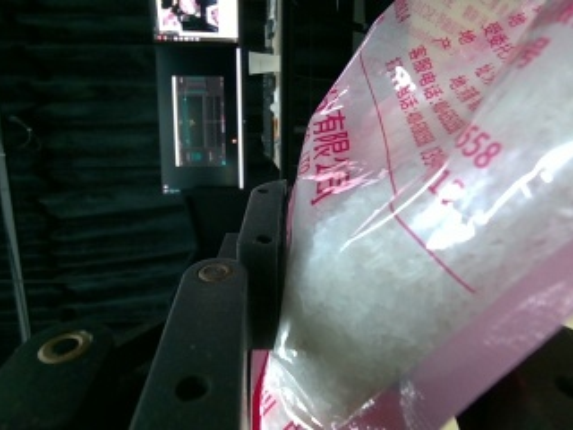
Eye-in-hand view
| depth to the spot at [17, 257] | 7 feet |
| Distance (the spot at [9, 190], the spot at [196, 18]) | 4 feet |
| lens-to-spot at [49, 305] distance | 7 feet |
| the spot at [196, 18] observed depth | 5 feet |
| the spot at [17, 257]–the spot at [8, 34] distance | 4 feet |
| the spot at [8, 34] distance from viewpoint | 6 feet |
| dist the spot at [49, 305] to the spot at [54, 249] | 1 foot |
